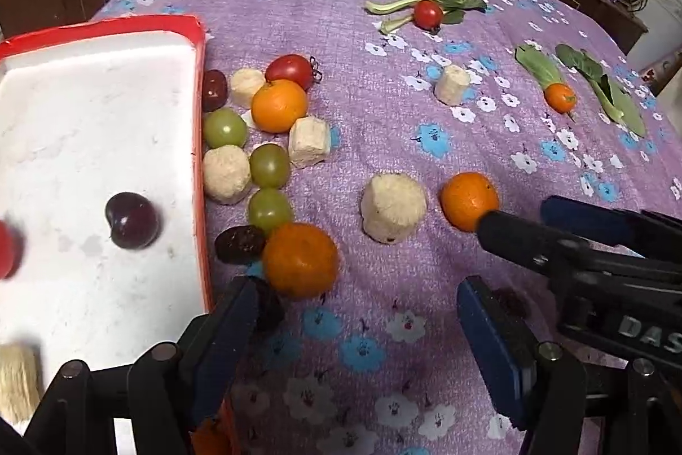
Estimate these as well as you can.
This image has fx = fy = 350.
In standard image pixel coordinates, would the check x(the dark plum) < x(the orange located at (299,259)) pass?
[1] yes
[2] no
1
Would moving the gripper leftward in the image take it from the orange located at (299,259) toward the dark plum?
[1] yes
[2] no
1
